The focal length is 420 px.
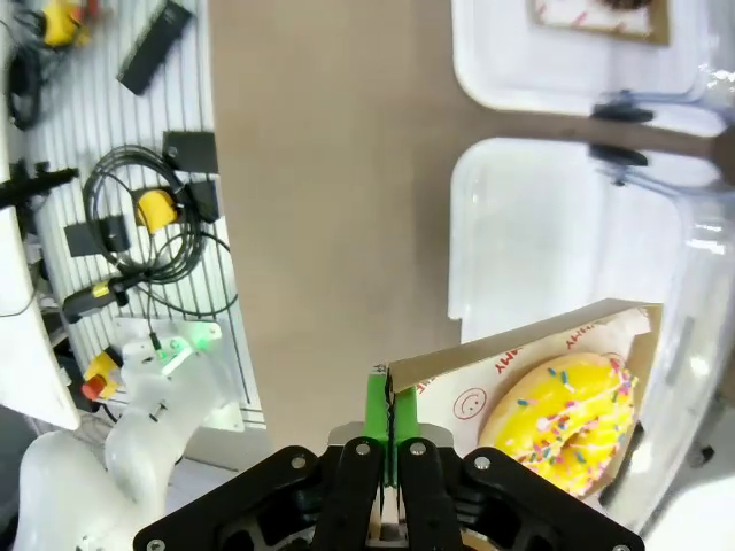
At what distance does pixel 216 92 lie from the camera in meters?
0.38

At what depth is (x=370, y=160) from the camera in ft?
1.28

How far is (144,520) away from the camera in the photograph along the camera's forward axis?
0.43 m

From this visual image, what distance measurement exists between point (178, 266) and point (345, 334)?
325mm

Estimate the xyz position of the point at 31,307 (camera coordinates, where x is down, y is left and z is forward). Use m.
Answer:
(0.042, 0.662, 0.627)

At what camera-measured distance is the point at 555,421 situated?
6.00 inches

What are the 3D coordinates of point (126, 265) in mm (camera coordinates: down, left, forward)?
(-33, 408, 623)

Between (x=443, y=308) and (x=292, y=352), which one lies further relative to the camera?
(x=292, y=352)

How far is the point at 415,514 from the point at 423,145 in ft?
1.16

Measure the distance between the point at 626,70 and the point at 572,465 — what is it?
358mm

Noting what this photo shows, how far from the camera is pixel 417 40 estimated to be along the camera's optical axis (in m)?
0.34

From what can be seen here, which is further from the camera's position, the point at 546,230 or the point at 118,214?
the point at 118,214

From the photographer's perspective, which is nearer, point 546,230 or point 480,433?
point 480,433

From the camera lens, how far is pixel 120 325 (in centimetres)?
67.4

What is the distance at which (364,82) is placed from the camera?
1.178 ft

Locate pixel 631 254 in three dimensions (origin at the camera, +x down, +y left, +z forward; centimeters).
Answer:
(-3.4, -28.2, 38.4)

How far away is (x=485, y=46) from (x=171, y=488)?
2.08m

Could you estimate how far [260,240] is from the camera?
1.430 feet

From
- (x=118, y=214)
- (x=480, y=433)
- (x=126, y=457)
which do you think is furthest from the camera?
(x=118, y=214)

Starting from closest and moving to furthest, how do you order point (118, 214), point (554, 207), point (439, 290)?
point (554, 207) → point (439, 290) → point (118, 214)

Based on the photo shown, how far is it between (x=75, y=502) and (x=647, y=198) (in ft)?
2.29

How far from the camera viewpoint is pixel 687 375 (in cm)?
43.2

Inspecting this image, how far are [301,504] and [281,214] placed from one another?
35.9 cm
